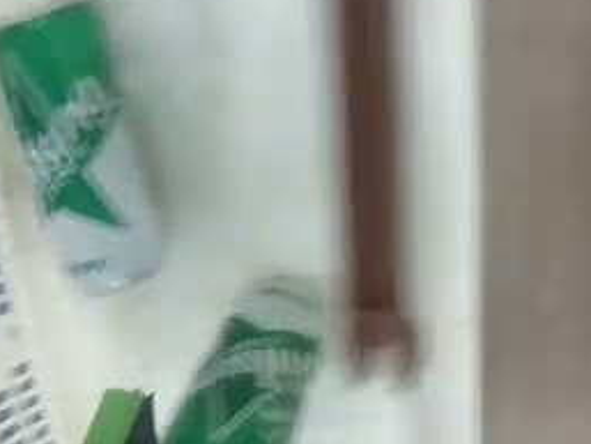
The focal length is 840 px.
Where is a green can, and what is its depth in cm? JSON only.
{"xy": [231, 433], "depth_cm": 30.1}
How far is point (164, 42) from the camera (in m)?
0.37
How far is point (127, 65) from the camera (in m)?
0.38
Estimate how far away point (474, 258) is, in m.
0.37
